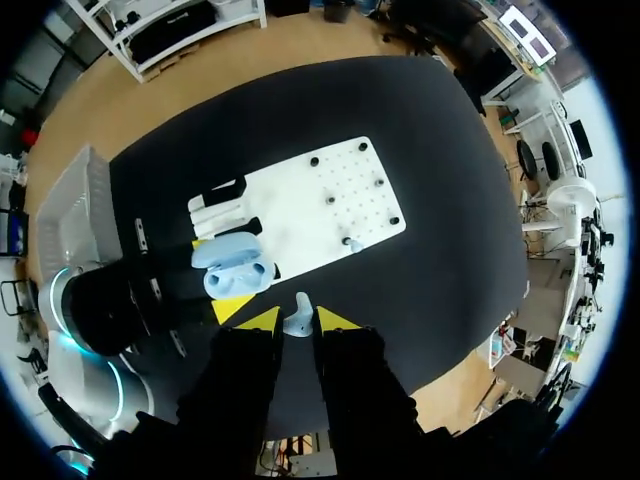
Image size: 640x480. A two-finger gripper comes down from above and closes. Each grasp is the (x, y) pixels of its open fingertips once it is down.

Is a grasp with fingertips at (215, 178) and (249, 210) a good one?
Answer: Yes

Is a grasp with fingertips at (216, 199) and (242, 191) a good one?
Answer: No

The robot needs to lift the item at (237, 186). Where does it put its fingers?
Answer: [[224, 182], [233, 208]]

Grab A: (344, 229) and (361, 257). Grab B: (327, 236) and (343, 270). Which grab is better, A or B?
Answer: A

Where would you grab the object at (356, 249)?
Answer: [[339, 251], [361, 237]]

